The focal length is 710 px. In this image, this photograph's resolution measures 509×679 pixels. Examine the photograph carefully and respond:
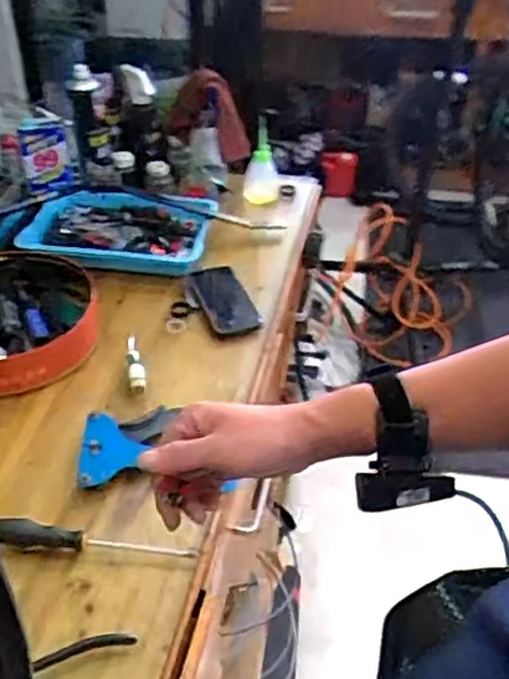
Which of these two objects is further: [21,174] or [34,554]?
[21,174]

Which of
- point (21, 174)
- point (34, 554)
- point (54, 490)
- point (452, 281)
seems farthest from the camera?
point (452, 281)

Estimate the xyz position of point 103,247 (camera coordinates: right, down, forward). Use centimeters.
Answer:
(-26.6, -16.2, 124.0)

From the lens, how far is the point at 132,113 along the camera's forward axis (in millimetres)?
1405

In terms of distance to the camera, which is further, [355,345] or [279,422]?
[355,345]

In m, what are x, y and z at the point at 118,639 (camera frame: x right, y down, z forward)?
(-0.134, 0.297, 0.688)

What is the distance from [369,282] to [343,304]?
12.67 inches

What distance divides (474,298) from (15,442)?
215.6cm

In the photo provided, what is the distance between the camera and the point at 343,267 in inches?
90.90

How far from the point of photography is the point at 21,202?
128.7cm

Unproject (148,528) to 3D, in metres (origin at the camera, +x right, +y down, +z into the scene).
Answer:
(-0.121, 0.214, 0.795)

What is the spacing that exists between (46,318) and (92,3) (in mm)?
713

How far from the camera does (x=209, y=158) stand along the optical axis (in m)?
1.545

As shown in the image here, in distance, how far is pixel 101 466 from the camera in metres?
0.840

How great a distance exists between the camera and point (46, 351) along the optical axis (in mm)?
1006

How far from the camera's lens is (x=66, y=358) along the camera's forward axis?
1031 mm

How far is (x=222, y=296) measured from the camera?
4.052ft

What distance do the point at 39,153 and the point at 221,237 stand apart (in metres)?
0.398

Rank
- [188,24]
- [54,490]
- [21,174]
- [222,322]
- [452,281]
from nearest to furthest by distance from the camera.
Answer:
[54,490] < [222,322] < [21,174] < [188,24] < [452,281]

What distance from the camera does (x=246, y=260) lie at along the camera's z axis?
1.301 meters

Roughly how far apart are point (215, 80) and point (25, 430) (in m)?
0.879

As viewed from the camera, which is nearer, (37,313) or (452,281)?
(37,313)

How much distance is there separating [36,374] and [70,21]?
824mm
